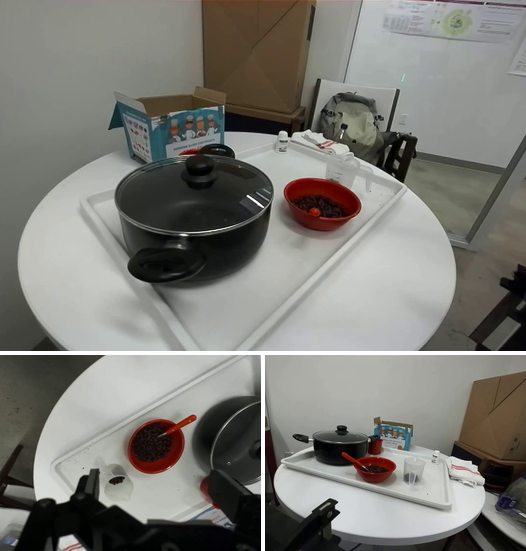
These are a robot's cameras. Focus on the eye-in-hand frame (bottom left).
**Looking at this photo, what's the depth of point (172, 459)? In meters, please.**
about 0.594m

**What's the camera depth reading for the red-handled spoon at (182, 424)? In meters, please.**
about 0.519m

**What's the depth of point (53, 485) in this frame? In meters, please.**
about 0.591m

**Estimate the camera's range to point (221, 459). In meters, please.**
about 0.549m

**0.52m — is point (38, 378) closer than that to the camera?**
no

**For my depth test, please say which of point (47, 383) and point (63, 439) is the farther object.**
point (47, 383)

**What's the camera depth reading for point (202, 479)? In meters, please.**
about 0.708m

